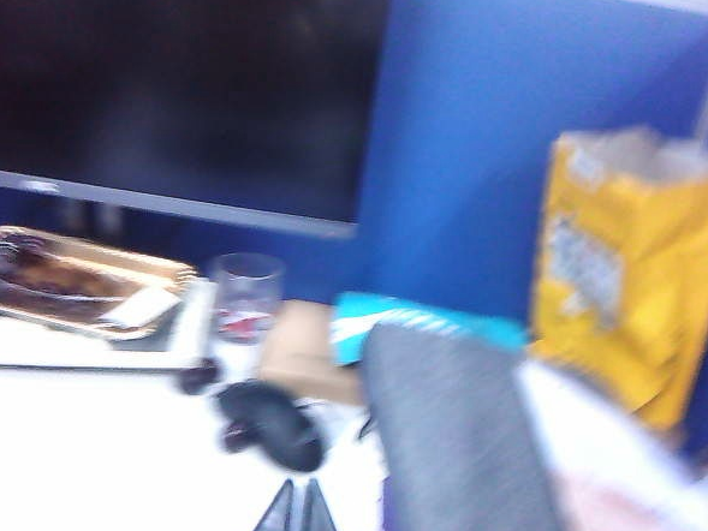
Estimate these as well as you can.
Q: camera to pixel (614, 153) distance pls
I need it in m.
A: 0.530
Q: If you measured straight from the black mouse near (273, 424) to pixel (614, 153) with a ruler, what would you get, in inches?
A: 16.1
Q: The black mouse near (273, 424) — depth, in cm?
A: 48.3
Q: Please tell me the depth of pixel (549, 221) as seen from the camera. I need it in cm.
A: 61.2
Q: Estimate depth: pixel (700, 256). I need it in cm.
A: 49.0
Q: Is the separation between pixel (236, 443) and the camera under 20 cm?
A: no
